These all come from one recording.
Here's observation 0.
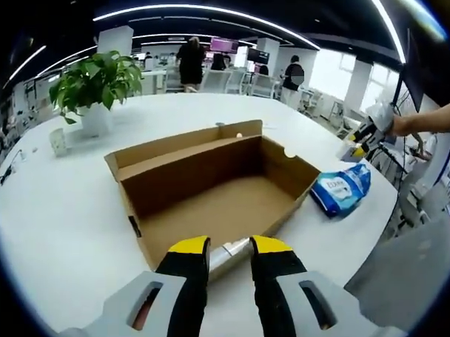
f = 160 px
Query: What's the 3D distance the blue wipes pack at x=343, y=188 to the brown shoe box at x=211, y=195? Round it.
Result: approx. 12 inches
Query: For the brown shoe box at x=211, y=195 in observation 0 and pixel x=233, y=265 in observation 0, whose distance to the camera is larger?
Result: the brown shoe box at x=211, y=195 in observation 0
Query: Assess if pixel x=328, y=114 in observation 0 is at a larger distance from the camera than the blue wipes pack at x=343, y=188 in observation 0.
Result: yes
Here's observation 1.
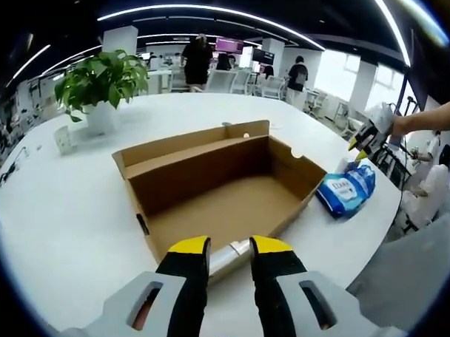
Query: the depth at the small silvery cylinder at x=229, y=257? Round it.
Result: approx. 7 inches
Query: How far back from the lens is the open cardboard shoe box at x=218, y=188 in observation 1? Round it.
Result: approx. 12 inches
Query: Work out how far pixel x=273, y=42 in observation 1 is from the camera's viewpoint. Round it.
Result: approx. 183 inches
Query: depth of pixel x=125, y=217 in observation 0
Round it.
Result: approx. 9 inches
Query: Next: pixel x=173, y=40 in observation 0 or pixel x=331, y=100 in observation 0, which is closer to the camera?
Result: pixel x=331, y=100 in observation 0
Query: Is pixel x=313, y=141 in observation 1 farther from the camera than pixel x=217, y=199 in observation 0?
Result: yes
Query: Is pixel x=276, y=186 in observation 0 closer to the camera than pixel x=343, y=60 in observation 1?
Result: yes
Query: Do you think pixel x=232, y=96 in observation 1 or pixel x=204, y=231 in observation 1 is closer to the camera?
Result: pixel x=204, y=231 in observation 1
